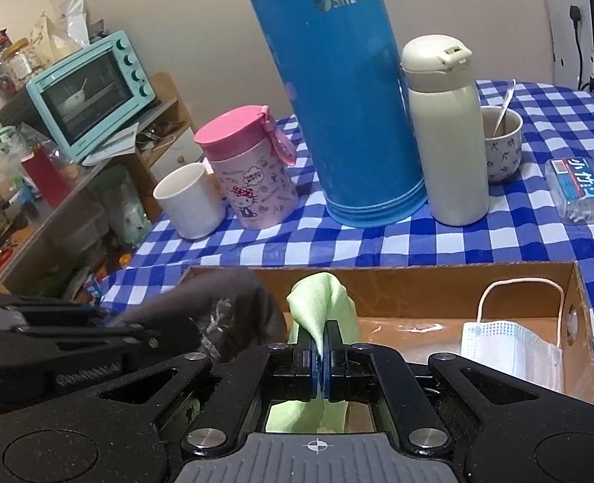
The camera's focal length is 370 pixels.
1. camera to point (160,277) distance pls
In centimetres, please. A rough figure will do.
I'd say 47 cm.
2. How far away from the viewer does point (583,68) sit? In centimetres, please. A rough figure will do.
About 59 cm from the camera.
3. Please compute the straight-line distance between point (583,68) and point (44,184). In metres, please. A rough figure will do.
It comes to 1.32 m.
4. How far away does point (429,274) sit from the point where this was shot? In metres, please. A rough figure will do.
0.26 m.
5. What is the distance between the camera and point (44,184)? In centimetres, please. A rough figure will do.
I'd say 80 cm.
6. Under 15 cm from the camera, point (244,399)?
Yes
